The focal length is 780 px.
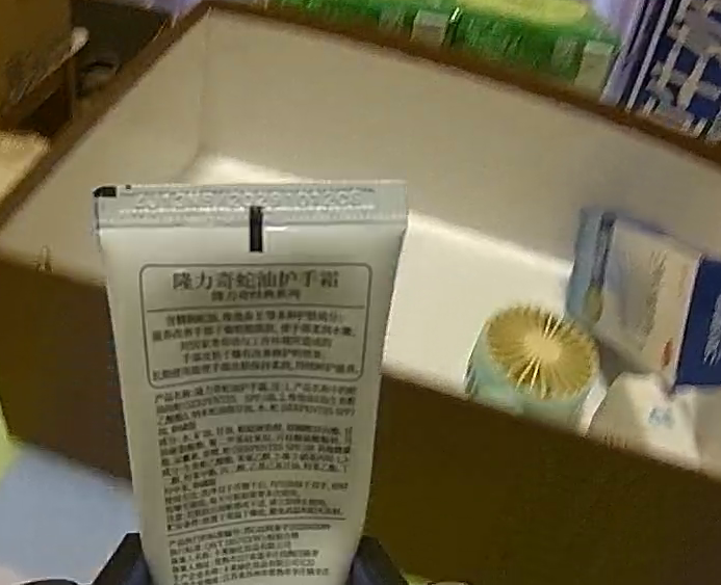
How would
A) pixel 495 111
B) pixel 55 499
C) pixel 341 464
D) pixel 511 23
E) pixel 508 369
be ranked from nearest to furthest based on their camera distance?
pixel 341 464
pixel 55 499
pixel 508 369
pixel 495 111
pixel 511 23

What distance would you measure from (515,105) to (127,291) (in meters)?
0.375

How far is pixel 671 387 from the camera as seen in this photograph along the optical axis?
0.353 metres

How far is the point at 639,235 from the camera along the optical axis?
1.259ft

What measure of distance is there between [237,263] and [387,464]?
0.614ft

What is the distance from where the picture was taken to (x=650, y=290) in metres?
0.370

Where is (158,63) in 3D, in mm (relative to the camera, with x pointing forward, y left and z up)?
(378, 101, 119)

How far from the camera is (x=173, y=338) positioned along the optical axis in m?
0.098

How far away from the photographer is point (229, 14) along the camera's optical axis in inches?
16.93

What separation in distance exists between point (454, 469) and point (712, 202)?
27.9 centimetres

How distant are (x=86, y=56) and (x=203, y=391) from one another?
59.77 inches

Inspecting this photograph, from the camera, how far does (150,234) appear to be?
90 mm

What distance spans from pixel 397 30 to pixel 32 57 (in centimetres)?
85.2

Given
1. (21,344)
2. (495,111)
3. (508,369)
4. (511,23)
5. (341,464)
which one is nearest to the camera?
(341,464)

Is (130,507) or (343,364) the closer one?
(343,364)

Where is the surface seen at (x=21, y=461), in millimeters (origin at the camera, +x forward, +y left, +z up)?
(316, 150, -75)

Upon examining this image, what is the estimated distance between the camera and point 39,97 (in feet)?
3.982

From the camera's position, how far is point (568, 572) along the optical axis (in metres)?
0.286

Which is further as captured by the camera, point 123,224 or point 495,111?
point 495,111

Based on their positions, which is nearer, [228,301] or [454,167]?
[228,301]

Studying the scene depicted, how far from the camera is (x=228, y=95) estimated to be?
46.7cm

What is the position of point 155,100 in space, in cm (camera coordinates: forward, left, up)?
(39.0, 10.5, 10.3)

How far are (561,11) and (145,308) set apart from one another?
56.5 cm
